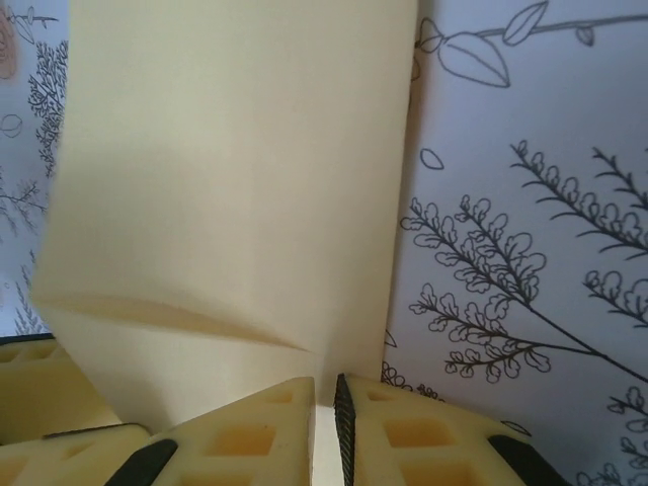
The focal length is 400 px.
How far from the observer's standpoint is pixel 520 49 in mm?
55

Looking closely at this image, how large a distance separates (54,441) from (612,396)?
4.38 inches

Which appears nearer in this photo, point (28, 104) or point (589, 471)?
point (589, 471)

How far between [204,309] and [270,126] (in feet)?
0.171

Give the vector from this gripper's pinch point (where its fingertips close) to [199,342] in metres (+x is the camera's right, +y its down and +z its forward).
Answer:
(-0.034, -0.010, 0.008)

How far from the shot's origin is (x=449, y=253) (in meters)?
0.070

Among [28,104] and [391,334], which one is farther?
[28,104]

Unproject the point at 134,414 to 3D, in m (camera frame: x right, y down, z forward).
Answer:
(-0.055, 0.049, 0.112)

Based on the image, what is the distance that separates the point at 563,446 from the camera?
0.068m

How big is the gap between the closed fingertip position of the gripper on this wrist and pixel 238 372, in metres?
0.026

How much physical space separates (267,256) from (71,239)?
0.065 meters

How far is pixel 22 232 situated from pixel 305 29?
176 millimetres

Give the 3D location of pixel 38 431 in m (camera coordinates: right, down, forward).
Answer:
(-0.089, 0.058, 0.121)

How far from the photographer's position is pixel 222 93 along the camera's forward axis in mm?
84

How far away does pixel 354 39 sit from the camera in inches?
2.58

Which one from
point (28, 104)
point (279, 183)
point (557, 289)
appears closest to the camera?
point (557, 289)

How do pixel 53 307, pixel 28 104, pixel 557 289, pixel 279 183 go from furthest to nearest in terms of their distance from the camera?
pixel 28 104 > pixel 53 307 > pixel 279 183 > pixel 557 289

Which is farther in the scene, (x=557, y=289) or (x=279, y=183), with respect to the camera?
(x=279, y=183)

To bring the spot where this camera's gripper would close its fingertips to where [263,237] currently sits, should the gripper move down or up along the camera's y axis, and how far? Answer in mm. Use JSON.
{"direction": "up", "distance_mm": 37}

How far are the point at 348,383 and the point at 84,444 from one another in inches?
2.41

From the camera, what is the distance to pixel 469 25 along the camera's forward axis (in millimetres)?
58

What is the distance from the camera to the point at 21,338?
5.41 inches

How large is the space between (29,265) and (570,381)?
0.216 meters

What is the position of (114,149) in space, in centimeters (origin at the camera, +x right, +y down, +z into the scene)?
(-5.7, -2.5, 10.5)

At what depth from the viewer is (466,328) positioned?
7.2cm

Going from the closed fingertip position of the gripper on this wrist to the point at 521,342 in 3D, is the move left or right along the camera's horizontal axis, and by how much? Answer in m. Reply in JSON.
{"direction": "right", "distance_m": 0.032}

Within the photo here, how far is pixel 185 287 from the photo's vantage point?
0.105 metres
